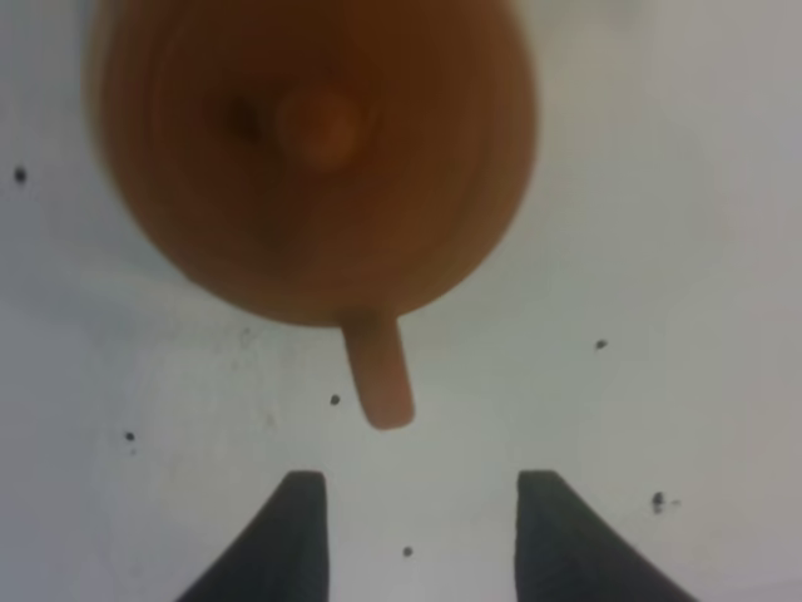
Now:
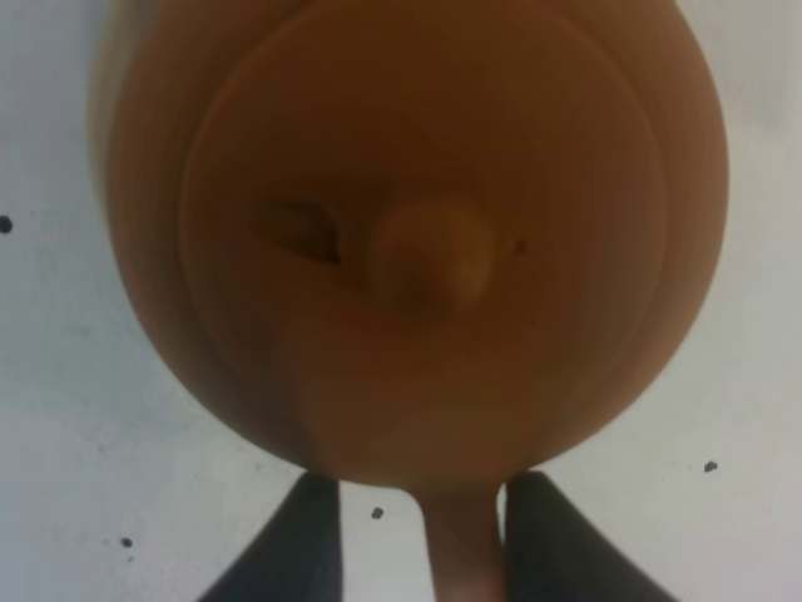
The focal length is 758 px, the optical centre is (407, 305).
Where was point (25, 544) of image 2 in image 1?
[44, 450]
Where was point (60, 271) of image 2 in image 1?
[63, 211]
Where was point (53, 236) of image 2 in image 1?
[56, 182]
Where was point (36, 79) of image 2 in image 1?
[39, 56]
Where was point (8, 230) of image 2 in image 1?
[23, 179]
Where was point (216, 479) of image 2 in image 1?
[200, 383]
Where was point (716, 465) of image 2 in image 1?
[605, 342]
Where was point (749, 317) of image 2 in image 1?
[619, 220]
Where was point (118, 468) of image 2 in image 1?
[118, 378]
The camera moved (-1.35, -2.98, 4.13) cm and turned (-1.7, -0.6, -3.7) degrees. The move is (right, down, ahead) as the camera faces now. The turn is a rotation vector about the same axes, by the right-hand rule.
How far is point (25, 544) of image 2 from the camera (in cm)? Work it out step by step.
Match in image 1: (44, 450)
Lens distortion: small
With the camera's turn undone = (44, 450) rotated by (1.7, 0.6, 3.7) degrees = (48, 403)
Shift in y = 403 − 544 = -141 px
Pixels from centre = 403 − 305 = 98 px
Depth = (focal length × move down − pixels from centre × move ahead) / shift = (758 × (-2.98) − 98 × 4.13) / (-141) = (-2258.84 − 404.74) / (-141) = -2663.58 / (-141) = 18.9 cm
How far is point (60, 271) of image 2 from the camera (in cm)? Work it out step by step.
Match in image 1: (63, 211)
Lens distortion: small
With the camera's turn undone = (63, 211) rotated by (1.7, 0.6, 3.7) degrees = (78, 167)
Shift in y = 167 − 271 = -104 px
Pixels from centre = 167 − 305 = -138 px
Depth = (focal length × move down − pixels from centre × move ahead) / shift = (758 × (-2.98) − (-138) × 4.13) / (-104) = (-2258.84 − (-569.94)) / (-104) = -1688.9 / (-104) = 16.2 cm
